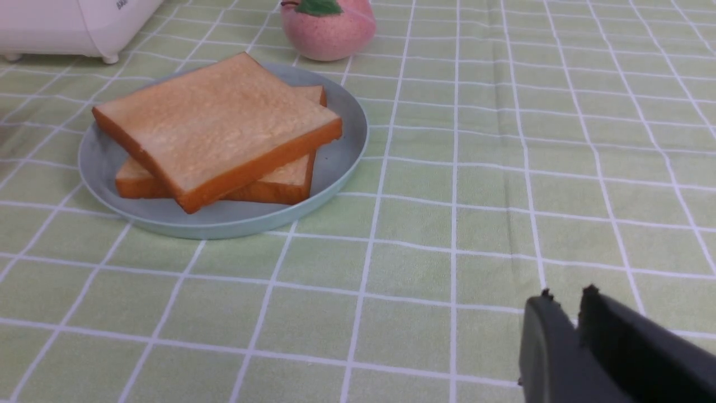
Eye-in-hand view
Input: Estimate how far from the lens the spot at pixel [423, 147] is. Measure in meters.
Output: Roughly 0.359 m from the viewpoint.
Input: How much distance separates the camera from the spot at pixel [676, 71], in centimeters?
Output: I'd estimate 43.7 cm.
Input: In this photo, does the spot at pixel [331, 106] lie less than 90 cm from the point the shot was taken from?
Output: Yes
